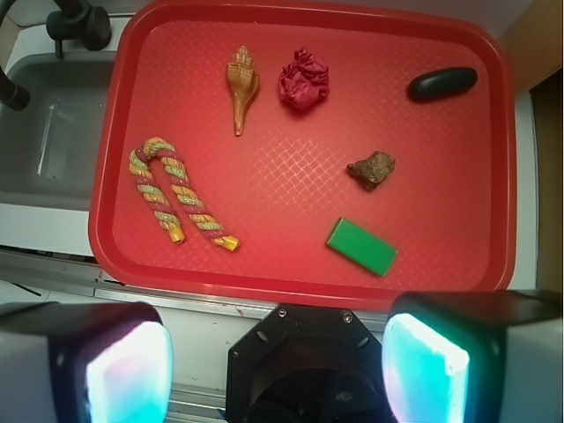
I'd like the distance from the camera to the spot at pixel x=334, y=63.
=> 0.292 m.
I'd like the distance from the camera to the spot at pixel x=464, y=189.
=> 0.275 m.
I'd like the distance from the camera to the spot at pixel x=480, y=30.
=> 0.280 m.
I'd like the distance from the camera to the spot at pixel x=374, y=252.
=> 0.262 m.
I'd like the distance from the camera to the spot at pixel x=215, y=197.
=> 0.280 m.
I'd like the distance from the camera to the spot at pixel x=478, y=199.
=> 0.274 m.
